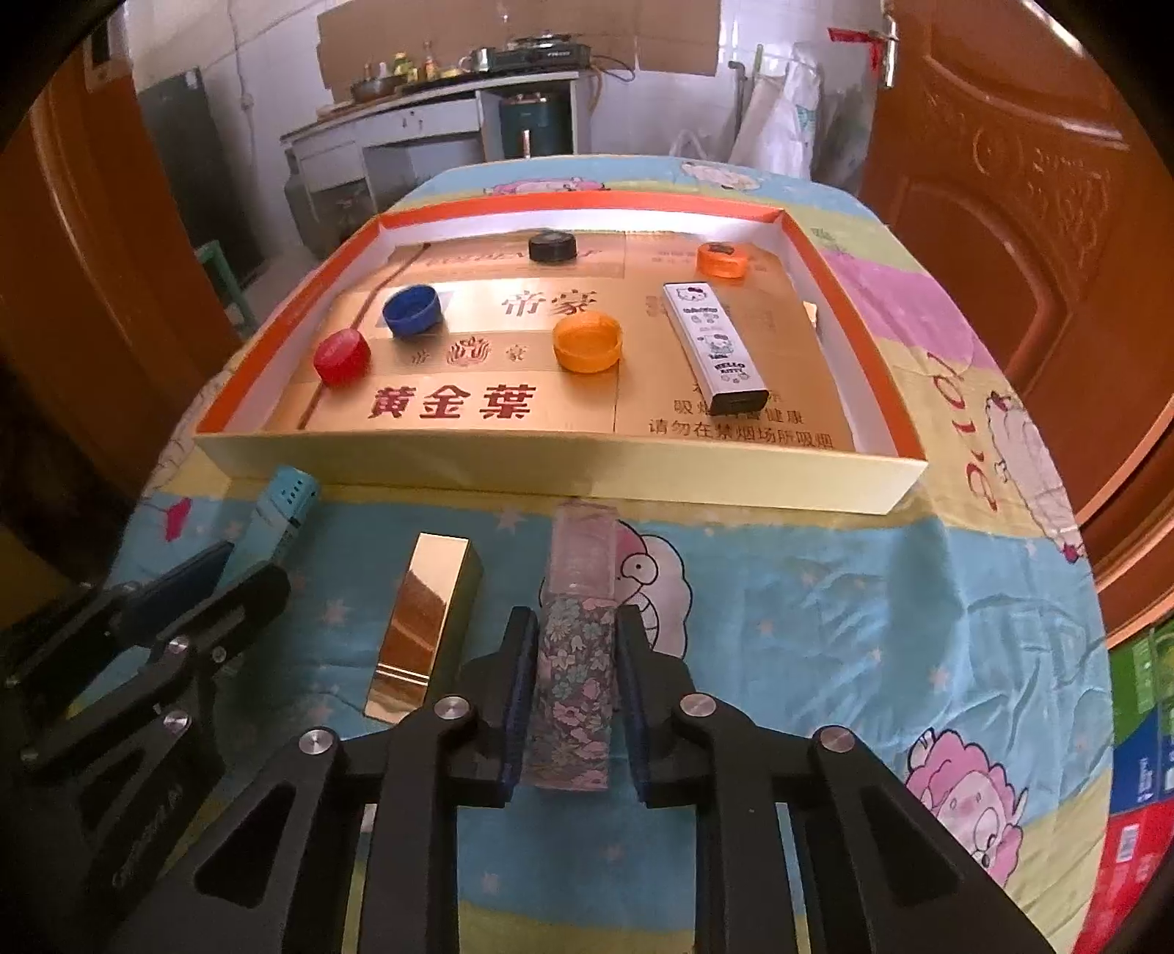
[request] Suppose you stand behind the camera facing the same way. Which shoulder, right or left, is the red cap at (344, 356) closer to?
[reply] Left.
[request] To shift the view from the red cap at (344, 356) toward the black cap at (548, 246), should the camera pan right or left?
[reply] Right.
